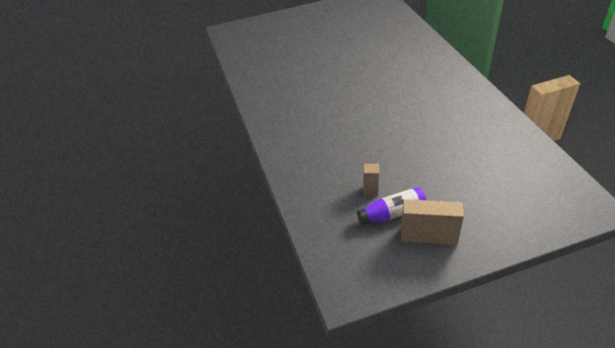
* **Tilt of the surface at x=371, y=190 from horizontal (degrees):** 90 deg
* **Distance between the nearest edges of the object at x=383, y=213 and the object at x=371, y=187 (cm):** 3.2 centimeters
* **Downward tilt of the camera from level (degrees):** 45 deg
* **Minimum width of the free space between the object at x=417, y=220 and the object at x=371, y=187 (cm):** 9.1 centimeters
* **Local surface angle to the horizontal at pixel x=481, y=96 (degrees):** 0 deg
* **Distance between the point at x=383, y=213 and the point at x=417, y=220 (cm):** 7.8 centimeters
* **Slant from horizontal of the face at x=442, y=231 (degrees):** 90 deg
